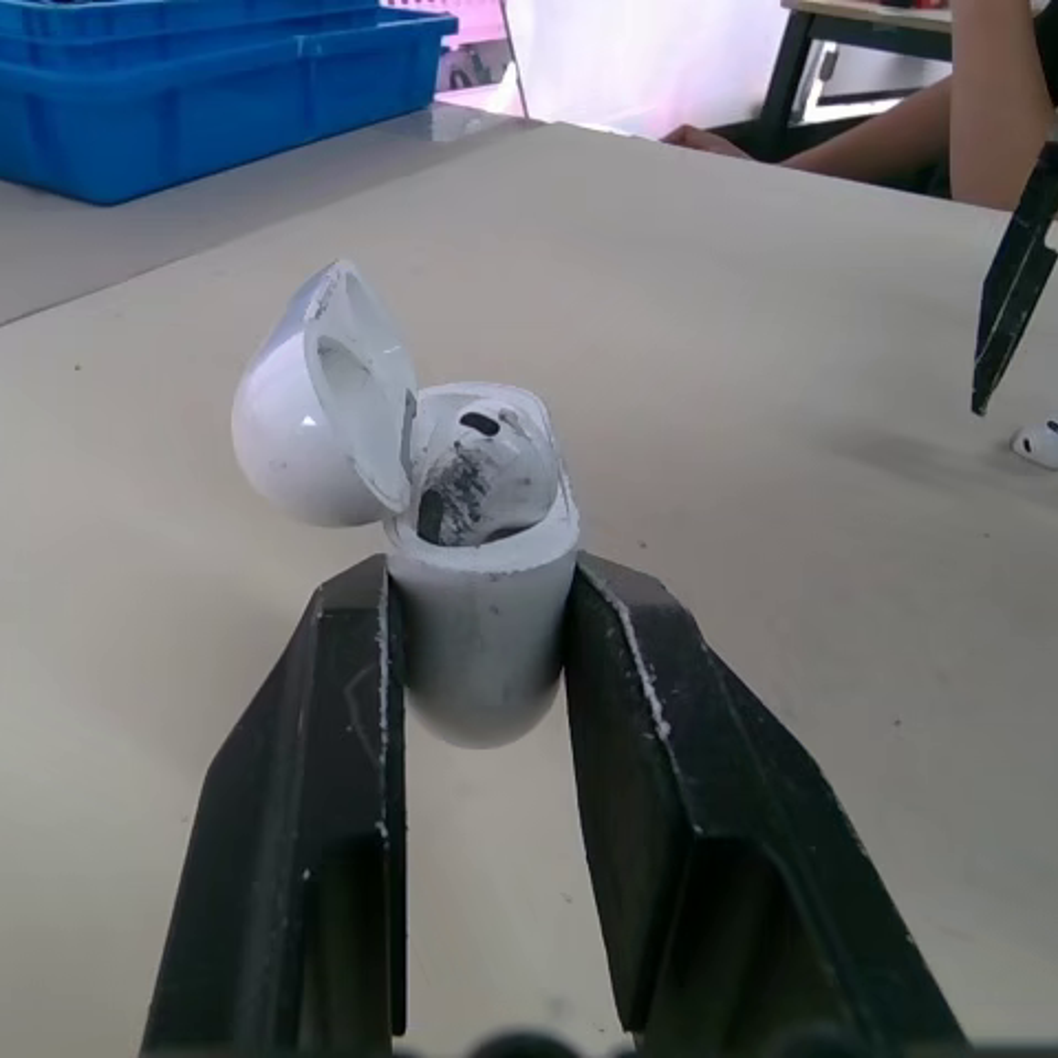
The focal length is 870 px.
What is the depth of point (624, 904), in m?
0.070
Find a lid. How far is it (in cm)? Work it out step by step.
Location: (358, 362)
Edge pixels: (319, 275), (411, 489)
Span in the image = sqrt((411 - 319)^2 + (489 - 275)^2) = 233 px
True span: about 2.4 cm
Distance = focal length * true span / span in the image = 870 * 2.4 / 233 = 9.0 cm
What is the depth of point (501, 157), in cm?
53.4
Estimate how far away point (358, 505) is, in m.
0.081
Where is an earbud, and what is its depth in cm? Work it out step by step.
Location: (490, 468)
Edge pixels: (417, 473), (560, 473)
Span in the image = 560 - 417 = 143 px
True span: about 1.4 cm
Distance = focal length * true span / span in the image = 870 * 1.4 / 143 = 8.5 cm
